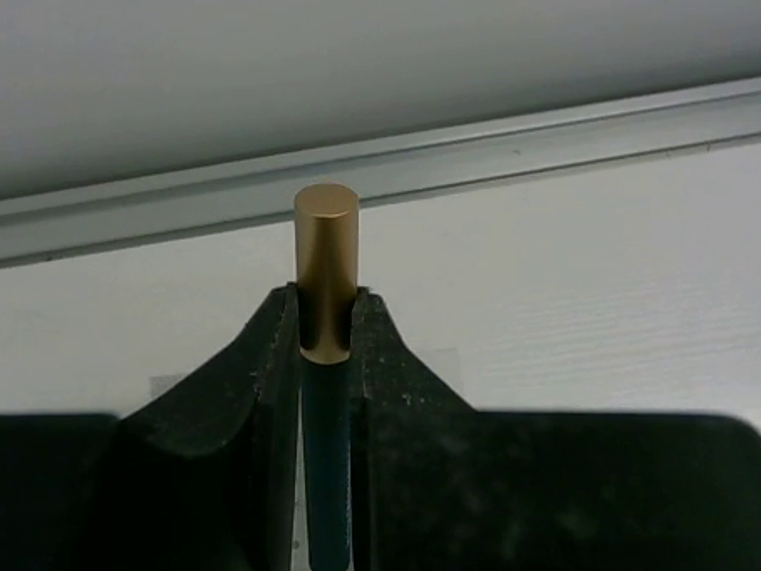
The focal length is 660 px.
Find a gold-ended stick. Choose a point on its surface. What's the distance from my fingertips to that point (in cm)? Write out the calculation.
Where the fingertips would meet: pixel (331, 303), depth: about 14.9 cm
Gold-ended stick: pixel (327, 208), depth: about 13.4 cm
Ahead = object depth - fingertip depth = 13.4 - 14.9 = -1.5 cm
Right of the fingertips: about 0.0 cm
Down from the fingertips: about -2.1 cm
Straight-line distance = sqrt(ahead^2 + right^2 + down^2) = sqrt((-1.5)^2 + 0.0^2 + (-2.1)^2) = 2.6 cm
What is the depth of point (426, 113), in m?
0.431
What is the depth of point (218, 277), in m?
0.374
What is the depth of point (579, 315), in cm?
36.1
